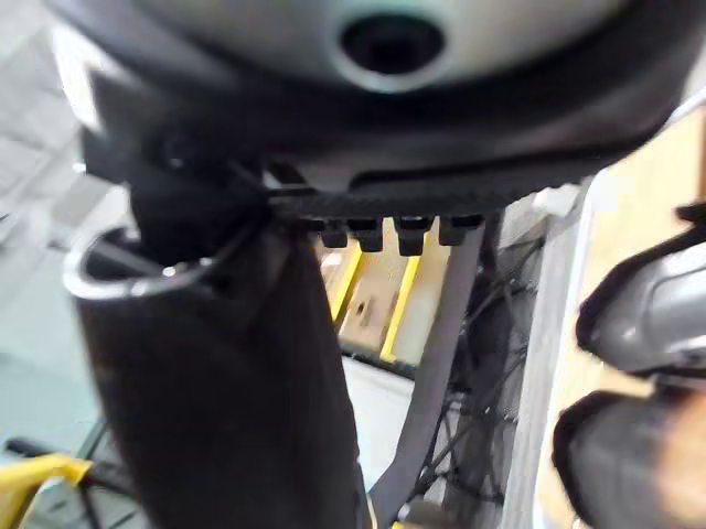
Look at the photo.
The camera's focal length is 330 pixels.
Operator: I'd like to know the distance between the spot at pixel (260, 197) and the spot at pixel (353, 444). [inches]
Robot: 2.5
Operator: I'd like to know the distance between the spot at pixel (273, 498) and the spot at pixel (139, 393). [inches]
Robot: 1.6
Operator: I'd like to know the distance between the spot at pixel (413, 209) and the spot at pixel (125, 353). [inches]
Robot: 2.4
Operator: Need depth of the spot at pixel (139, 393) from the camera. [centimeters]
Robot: 6.6
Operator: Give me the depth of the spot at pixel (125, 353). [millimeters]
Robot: 60
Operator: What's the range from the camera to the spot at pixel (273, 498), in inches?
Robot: 3.1
